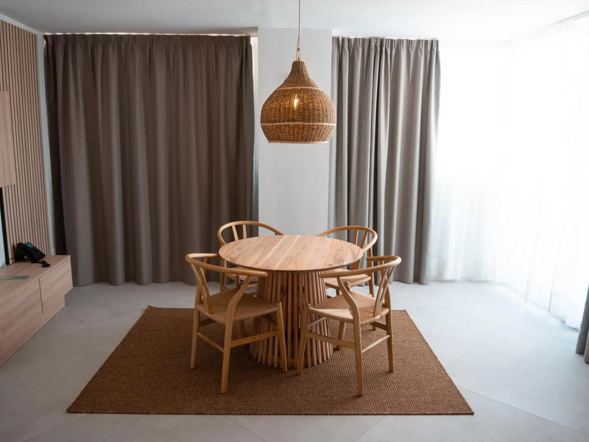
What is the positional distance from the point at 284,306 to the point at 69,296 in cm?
245

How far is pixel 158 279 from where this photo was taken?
4936mm

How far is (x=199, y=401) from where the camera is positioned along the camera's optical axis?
2782mm

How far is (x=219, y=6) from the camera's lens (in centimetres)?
356

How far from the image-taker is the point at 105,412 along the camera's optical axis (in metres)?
2.67

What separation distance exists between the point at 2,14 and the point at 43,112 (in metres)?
0.96

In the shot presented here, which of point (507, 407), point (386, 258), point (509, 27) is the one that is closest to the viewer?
point (507, 407)

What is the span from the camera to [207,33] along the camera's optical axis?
455 cm

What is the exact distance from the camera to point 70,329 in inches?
148

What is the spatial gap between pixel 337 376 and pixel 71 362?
1.81 metres

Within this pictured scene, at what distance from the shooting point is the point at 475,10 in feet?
11.7

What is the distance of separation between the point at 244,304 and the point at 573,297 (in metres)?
2.75

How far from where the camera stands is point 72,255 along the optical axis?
4.79 meters

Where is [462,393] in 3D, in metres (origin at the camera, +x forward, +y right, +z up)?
(2.89, 1.03, -1.05)

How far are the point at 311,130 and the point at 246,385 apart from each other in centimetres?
163

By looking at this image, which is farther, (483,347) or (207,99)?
(207,99)

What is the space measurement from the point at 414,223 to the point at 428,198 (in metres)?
0.29

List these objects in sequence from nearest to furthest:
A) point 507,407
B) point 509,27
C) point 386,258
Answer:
1. point 507,407
2. point 386,258
3. point 509,27

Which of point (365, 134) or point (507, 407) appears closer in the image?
point (507, 407)

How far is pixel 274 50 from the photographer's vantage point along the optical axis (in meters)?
4.29

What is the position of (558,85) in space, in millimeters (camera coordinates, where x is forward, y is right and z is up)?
(4068, 2279, 1166)

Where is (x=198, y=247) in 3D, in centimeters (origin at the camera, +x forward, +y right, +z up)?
(484, -98, -27)

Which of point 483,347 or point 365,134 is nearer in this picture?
point 483,347
